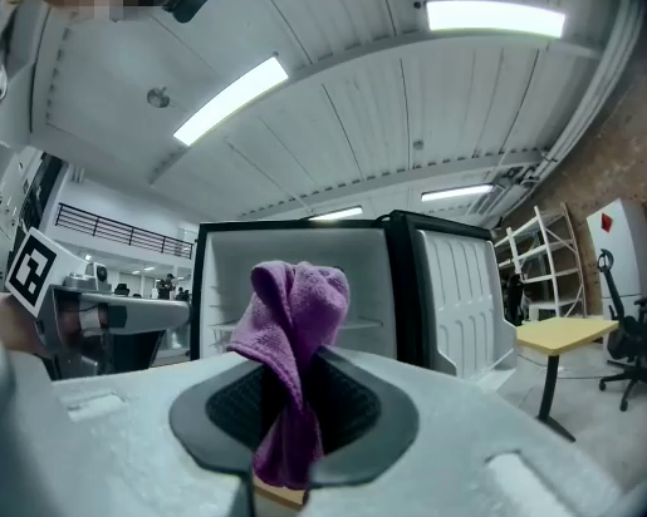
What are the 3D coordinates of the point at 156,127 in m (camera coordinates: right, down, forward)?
(-1.801, -1.455, 1.338)

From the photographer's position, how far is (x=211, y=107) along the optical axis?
1.076 meters

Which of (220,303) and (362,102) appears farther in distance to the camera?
(362,102)

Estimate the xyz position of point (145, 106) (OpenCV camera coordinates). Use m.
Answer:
(-1.729, -1.531, 1.057)

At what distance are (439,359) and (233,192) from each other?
3.329m

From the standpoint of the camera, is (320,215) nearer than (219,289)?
No

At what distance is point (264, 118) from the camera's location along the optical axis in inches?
63.12

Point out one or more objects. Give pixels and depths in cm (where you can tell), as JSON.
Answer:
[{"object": "cloth", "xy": [295, 354]}, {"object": "fridge", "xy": [381, 274], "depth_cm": 39.1}]

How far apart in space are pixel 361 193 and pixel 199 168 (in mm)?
2494

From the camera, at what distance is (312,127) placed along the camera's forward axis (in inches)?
71.13

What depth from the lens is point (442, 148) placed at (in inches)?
85.66

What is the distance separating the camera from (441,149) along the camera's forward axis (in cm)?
219.3

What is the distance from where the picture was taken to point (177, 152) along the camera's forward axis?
1778mm

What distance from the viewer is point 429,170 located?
8.418 ft

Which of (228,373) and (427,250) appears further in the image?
(427,250)

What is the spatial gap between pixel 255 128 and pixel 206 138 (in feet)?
1.834

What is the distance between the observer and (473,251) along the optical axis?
430 mm

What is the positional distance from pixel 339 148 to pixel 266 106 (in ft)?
3.552
